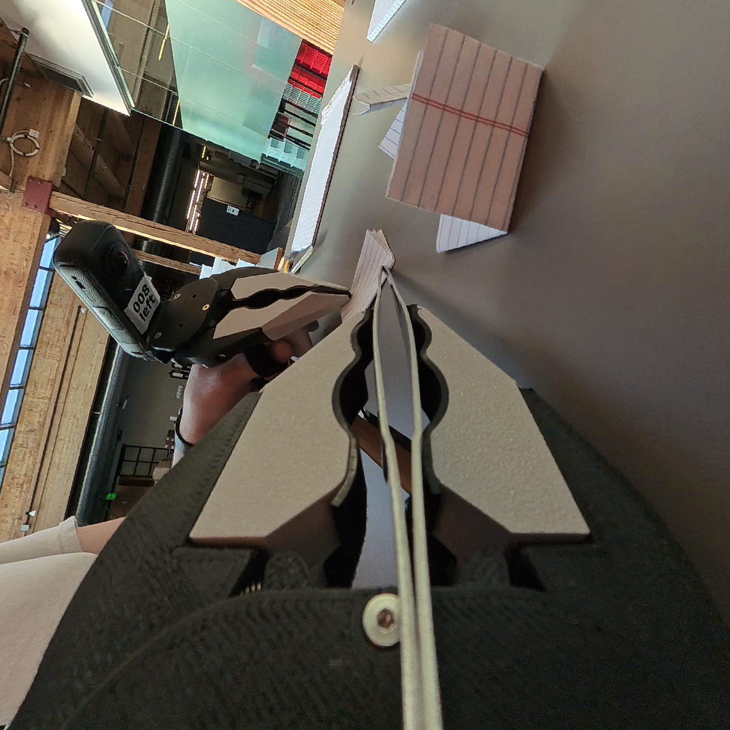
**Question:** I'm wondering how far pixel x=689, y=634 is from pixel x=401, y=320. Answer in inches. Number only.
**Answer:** 5.8

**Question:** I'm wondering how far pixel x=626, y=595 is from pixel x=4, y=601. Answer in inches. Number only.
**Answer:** 16.4

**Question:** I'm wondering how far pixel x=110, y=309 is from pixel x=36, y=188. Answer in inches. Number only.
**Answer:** 221.8

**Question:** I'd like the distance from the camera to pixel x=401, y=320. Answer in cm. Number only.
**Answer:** 18.5

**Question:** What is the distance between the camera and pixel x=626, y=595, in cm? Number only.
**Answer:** 5.5

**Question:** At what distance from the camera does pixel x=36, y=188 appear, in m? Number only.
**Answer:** 4.427

